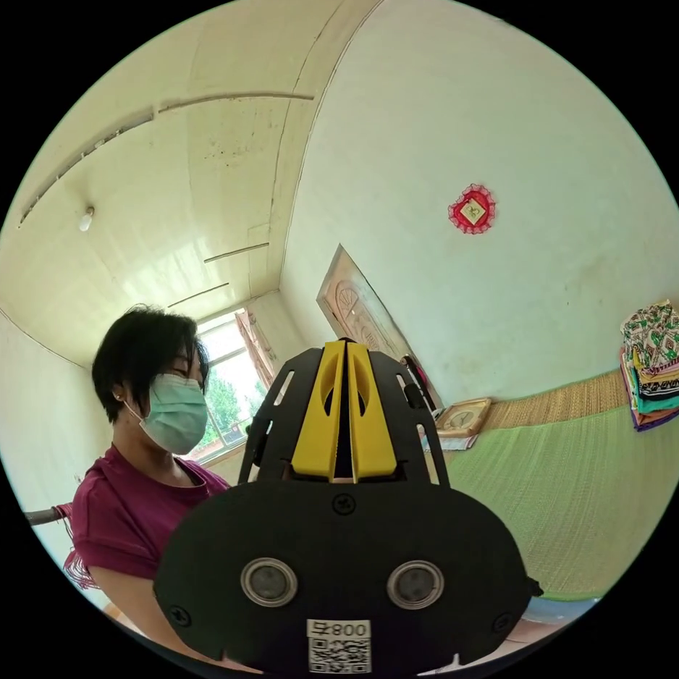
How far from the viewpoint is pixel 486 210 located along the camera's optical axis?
76.6 centimetres

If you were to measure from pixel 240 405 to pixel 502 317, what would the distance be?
3.85 meters

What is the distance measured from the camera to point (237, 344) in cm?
359.7

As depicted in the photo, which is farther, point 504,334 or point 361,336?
point 361,336

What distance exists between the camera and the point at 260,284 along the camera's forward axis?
133.08 inches

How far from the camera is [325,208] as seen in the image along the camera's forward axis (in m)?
1.79

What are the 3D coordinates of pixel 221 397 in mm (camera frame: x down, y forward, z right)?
(1031, 3252, -2161)

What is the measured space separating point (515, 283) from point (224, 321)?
13.770 ft

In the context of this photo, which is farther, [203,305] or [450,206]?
[203,305]

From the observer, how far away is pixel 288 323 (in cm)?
368.9

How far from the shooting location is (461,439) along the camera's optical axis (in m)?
1.02

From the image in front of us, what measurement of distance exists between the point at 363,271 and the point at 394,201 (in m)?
0.71

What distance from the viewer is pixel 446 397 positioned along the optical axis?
155.4 cm

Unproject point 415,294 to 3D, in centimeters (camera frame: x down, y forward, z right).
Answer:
(-33.6, 143.3, 56.5)

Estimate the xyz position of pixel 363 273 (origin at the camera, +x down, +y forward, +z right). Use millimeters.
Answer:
(-611, 1822, 224)

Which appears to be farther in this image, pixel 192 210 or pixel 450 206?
pixel 192 210

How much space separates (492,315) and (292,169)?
228.9 cm

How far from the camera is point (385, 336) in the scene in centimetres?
196.7

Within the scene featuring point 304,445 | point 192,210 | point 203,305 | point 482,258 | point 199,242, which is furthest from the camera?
point 203,305

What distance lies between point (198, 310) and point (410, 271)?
11.214ft

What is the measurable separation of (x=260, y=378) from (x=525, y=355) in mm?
3473

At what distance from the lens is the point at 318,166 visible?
157.1 cm

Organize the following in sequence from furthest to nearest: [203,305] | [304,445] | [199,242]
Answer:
1. [203,305]
2. [199,242]
3. [304,445]
